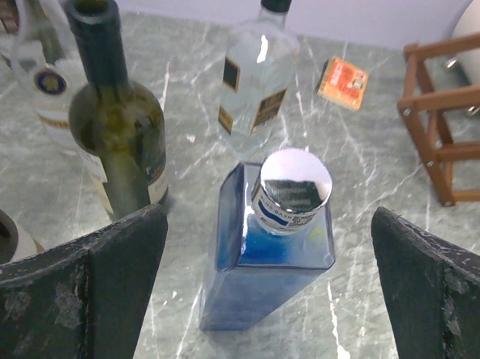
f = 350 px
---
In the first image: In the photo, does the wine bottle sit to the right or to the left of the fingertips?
Left.
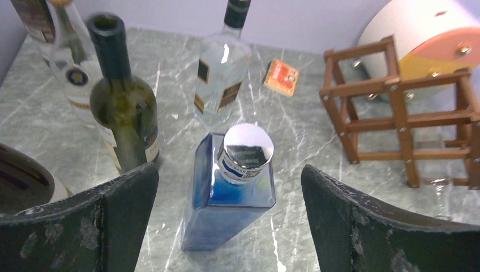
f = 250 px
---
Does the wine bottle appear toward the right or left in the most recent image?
Left.
